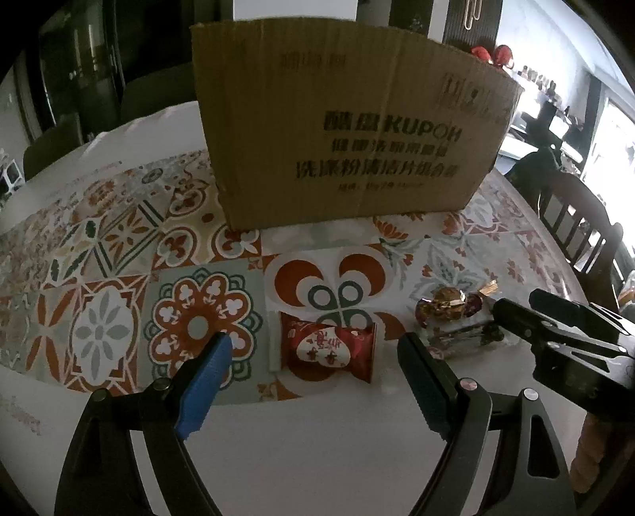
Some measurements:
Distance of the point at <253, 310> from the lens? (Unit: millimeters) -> Approximately 147 mm.
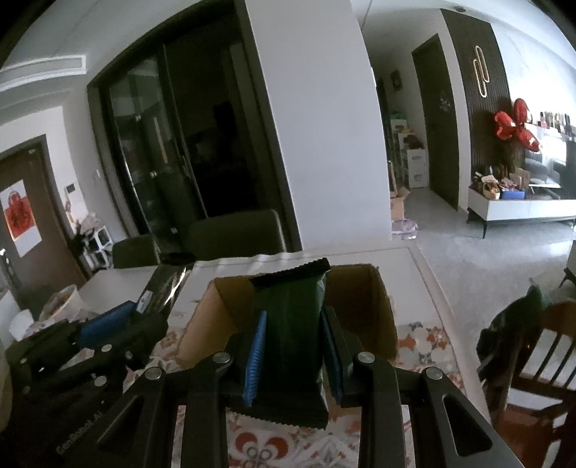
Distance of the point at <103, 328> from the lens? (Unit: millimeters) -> Approximately 109 mm.
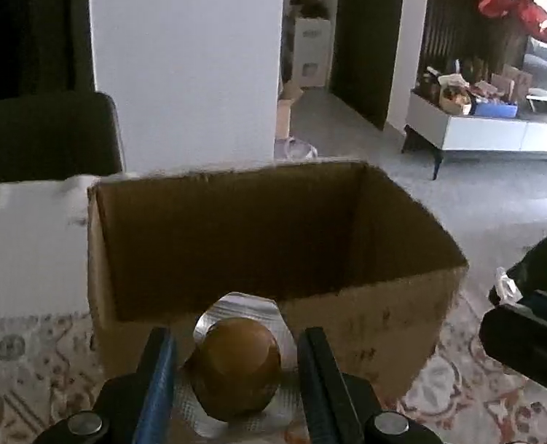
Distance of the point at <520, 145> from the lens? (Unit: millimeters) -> Approximately 2383 mm.
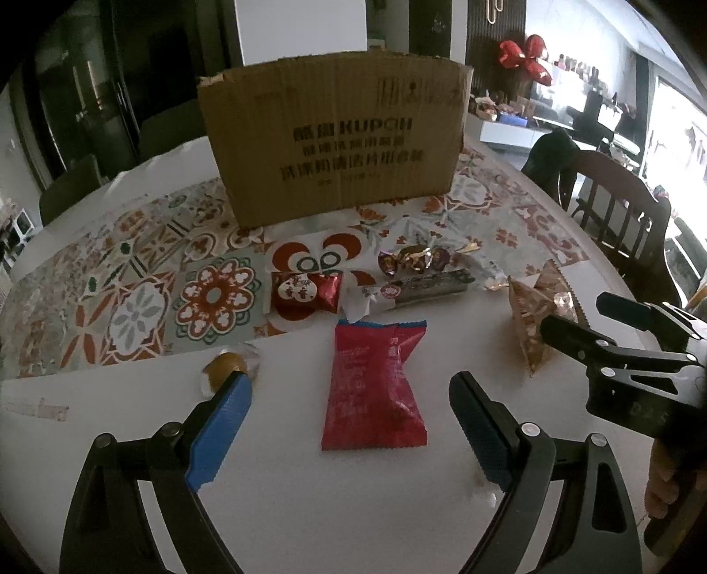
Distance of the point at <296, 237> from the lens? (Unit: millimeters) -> Approximately 238 mm.
